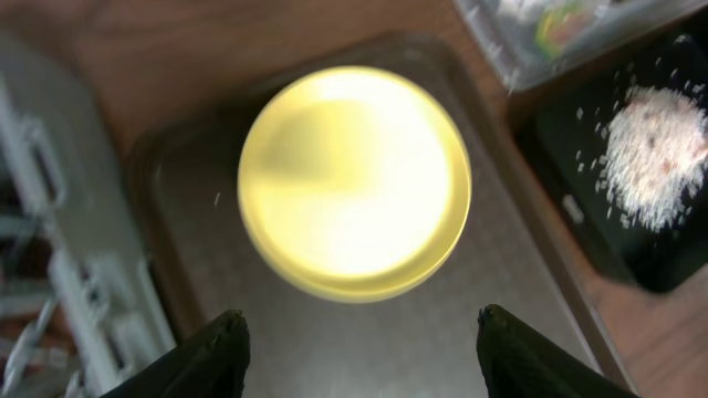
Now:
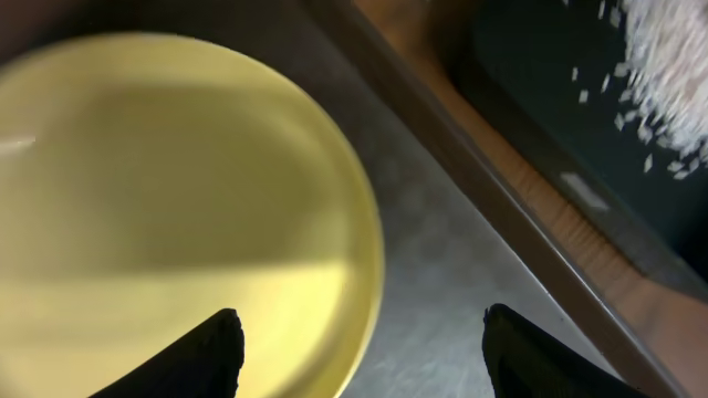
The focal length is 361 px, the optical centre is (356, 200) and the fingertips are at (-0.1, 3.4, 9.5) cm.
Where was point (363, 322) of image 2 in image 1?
[440, 254]
